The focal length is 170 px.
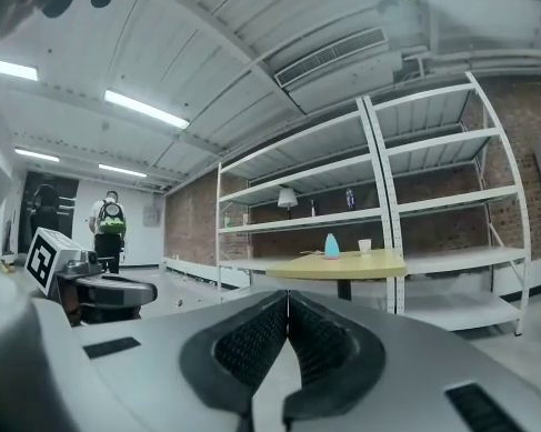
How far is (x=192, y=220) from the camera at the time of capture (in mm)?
4109

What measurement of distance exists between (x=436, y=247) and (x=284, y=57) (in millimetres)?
2615

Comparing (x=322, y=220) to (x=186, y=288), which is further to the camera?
(x=186, y=288)

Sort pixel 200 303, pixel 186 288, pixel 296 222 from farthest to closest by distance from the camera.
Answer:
pixel 186 288
pixel 200 303
pixel 296 222

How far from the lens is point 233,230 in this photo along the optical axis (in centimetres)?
198.0

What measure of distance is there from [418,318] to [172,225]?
5921 millimetres

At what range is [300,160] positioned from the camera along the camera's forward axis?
2042 mm

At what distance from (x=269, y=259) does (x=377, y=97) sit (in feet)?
8.195

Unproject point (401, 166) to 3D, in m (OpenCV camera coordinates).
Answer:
(1.171, -0.445, 1.208)

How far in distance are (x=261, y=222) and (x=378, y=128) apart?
2001 mm

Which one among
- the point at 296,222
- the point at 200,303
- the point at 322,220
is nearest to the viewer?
the point at 322,220

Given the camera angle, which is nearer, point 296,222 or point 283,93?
point 296,222

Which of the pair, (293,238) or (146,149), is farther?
(146,149)

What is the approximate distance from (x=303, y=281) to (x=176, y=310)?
1.699m

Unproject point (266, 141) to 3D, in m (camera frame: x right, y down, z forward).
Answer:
(-0.095, -1.296, 2.780)

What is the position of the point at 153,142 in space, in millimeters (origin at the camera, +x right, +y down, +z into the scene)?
(-2488, -1498, 3038)

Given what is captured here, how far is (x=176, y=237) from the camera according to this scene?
4.783m

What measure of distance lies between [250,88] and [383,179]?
209.2 cm

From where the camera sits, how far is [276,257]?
230.4cm

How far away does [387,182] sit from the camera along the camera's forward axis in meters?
0.989

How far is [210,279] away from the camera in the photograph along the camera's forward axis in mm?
3342

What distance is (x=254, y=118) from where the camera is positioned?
8.512 ft

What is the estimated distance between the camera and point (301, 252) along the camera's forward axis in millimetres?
2163
